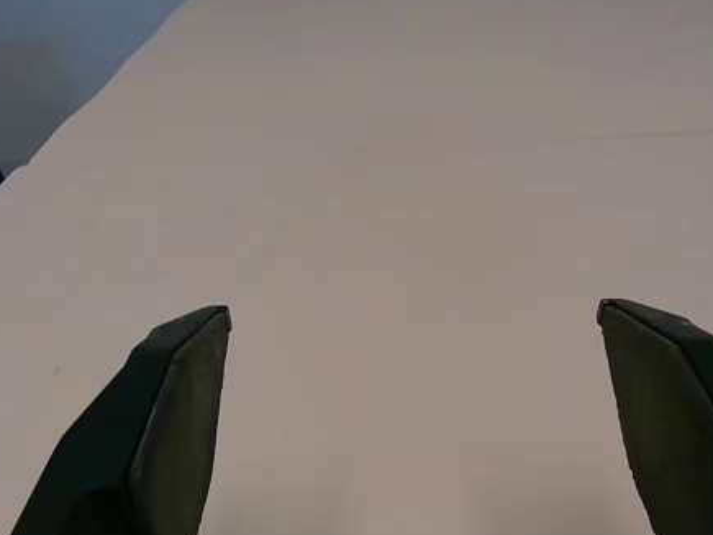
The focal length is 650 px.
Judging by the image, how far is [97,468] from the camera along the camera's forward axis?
0.075m

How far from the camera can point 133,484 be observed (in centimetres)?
7.4

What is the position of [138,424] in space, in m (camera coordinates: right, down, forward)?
(-0.028, 0.020, 0.081)

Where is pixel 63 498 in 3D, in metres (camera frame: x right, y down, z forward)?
(-0.033, 0.026, 0.071)

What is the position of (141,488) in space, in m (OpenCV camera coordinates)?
(-0.026, 0.026, 0.076)

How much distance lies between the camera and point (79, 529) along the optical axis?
0.071m

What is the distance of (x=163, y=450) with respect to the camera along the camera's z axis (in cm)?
8.5

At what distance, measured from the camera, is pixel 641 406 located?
107 mm

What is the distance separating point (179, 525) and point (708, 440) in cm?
7.4

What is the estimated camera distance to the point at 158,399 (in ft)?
0.284

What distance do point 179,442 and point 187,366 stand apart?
0.012 m

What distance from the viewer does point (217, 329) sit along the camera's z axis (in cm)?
11.3

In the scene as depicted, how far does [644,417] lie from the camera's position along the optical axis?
0.106m

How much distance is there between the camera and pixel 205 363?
0.107m
